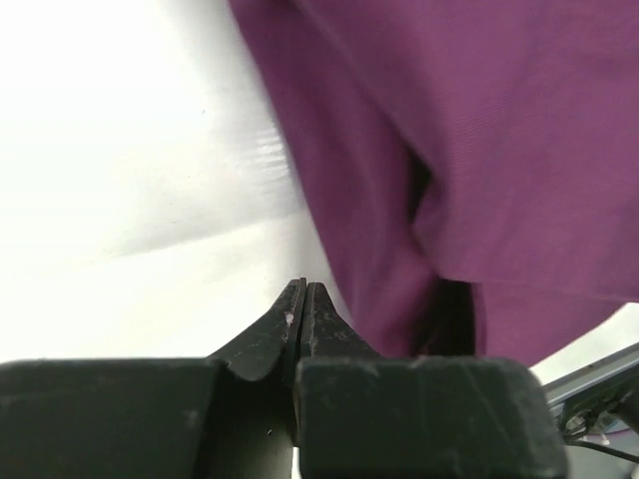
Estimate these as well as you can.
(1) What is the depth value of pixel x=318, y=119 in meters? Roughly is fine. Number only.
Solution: 0.13
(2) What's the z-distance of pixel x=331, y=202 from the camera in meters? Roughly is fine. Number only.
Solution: 0.16
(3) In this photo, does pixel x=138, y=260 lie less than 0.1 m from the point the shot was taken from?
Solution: No.
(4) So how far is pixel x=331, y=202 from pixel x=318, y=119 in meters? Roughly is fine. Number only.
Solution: 0.03
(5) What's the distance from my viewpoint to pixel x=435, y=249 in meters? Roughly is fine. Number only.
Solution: 0.12
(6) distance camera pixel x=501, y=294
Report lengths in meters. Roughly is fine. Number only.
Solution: 0.16
